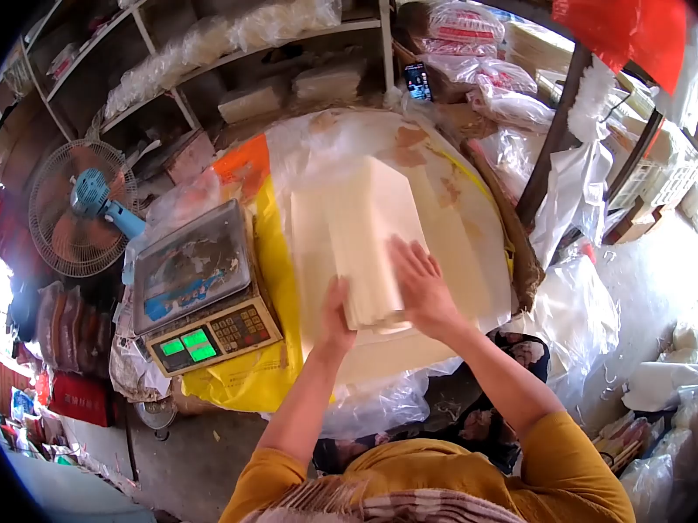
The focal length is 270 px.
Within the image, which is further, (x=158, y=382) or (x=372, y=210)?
(x=158, y=382)

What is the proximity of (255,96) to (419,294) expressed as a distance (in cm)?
103.7

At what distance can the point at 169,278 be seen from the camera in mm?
502

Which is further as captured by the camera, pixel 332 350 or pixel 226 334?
pixel 226 334

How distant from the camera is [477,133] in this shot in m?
0.65

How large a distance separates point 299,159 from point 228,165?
0.29 m

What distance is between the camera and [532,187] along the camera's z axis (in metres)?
0.44

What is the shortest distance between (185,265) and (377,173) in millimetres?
442

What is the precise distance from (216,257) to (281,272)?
144mm

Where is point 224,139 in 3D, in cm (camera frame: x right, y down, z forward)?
(-52.7, -50.3, 94.8)

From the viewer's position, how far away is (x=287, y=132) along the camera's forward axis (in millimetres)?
779

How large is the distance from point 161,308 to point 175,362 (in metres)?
0.12

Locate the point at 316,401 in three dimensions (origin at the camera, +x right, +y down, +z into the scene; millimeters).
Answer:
(-49, 204, 353)

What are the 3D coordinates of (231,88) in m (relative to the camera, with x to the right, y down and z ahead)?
(-0.573, -0.812, 0.989)

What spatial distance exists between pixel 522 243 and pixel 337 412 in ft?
1.56

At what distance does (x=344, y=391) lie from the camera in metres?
0.46

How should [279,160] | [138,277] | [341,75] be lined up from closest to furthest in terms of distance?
[138,277] < [279,160] < [341,75]

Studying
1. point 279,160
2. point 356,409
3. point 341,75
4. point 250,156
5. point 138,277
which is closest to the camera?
point 356,409

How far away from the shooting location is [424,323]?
0.31 meters

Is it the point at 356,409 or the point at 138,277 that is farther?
the point at 138,277

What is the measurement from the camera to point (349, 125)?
76.0 cm

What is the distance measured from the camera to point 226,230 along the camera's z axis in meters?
0.53

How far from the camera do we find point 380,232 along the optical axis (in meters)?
0.36
